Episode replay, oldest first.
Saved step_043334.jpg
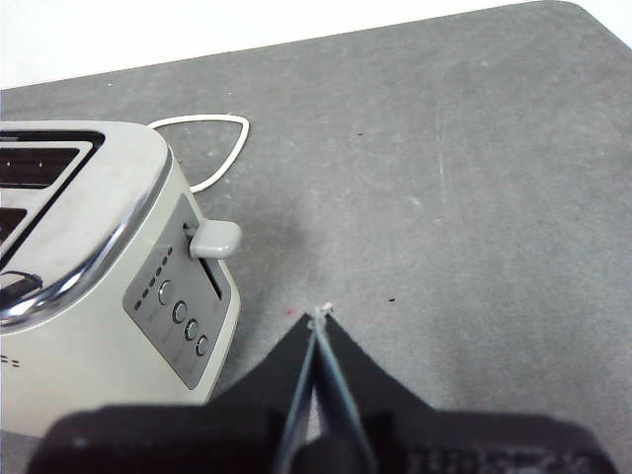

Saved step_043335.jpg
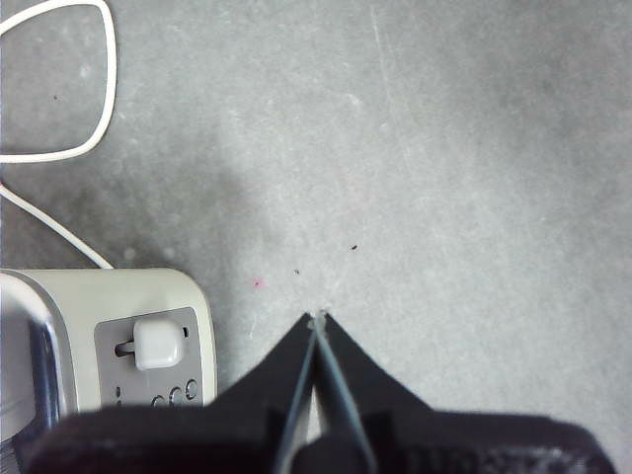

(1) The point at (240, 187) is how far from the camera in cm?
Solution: 38.7 cm
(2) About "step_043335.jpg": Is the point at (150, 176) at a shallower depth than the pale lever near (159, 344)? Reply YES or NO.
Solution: NO
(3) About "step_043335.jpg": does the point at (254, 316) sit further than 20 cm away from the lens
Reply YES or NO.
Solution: YES
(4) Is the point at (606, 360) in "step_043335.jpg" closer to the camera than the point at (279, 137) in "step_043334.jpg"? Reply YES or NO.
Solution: YES
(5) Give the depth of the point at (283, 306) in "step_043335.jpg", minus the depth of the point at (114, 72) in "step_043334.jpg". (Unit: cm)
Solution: -36.7 cm
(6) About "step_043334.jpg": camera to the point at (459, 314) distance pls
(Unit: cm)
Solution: 36.1 cm
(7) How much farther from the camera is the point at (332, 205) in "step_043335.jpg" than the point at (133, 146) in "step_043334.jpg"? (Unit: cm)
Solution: 10.5 cm
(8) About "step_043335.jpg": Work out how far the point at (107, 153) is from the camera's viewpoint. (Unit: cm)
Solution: 41.7 cm
